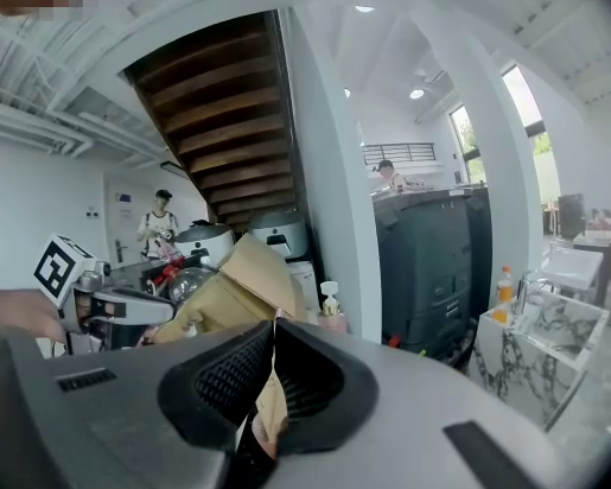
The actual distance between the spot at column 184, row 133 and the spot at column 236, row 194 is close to ninety-six centimetres.
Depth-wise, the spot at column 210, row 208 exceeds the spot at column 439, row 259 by one hundred forty-three centimetres.
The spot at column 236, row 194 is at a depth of two hundred eleven centimetres.
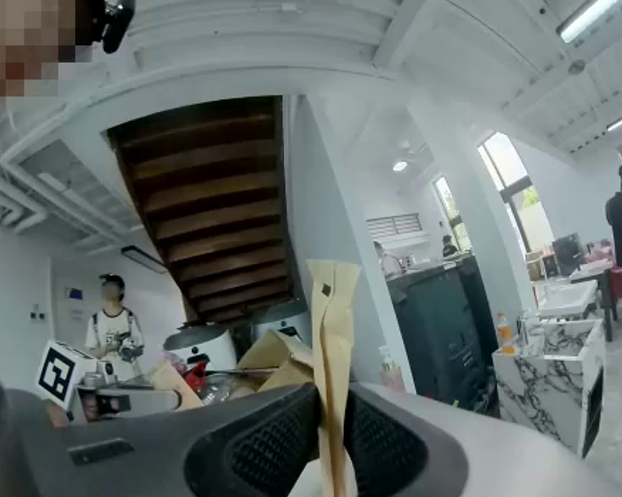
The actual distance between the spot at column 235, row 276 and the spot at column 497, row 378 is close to two hundred forty-three centimetres.
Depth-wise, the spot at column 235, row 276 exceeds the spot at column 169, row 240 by fifty-four centimetres.
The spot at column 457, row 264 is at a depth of one hundred twenty-three centimetres.
